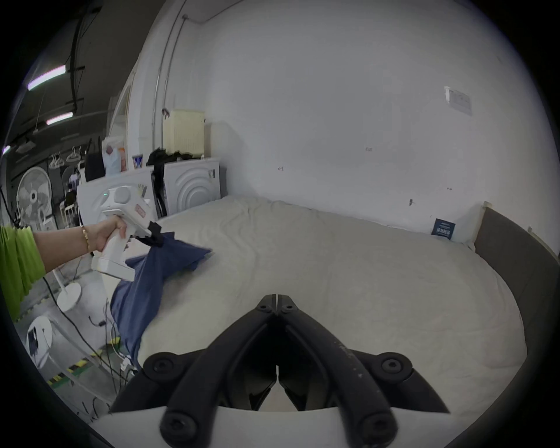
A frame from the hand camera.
From the camera, how far is the spot at x=240, y=96? Tell me briefly.

120.3 cm.

Okay, the spot at x=358, y=201 versus the spot at x=302, y=268: which one's closer to the camera? Tell me briefly.

The spot at x=302, y=268 is closer.

Relative to the camera, is the spot at x=253, y=161 nearer than the spot at x=196, y=327? Reply YES or NO.

NO

Tell me: the spot at x=199, y=262 or the spot at x=372, y=220, which is nearer the camera? Tell me briefly.

That's the spot at x=199, y=262.

